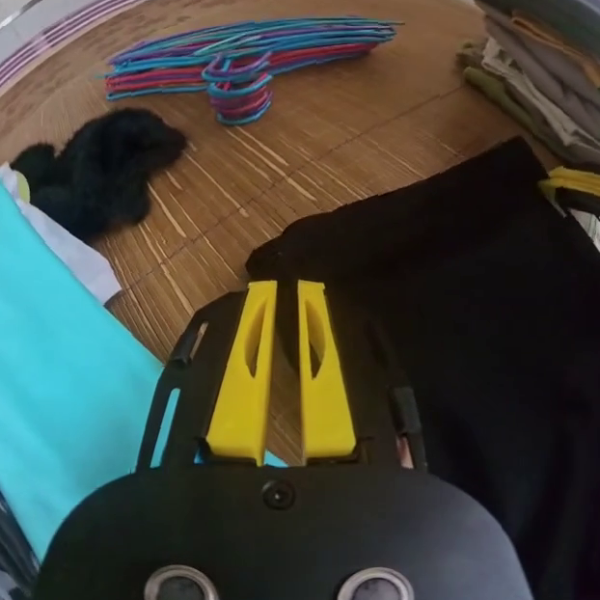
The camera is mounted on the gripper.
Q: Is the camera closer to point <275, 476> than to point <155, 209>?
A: yep
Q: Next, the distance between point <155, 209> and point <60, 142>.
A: About 33.1 centimetres, straight-line.
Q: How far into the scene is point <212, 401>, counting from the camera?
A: It's about 7.2 centimetres away.
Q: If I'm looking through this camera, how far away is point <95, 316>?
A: Close to 16.4 centimetres.
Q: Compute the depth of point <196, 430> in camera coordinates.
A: It's 6.4 centimetres away.
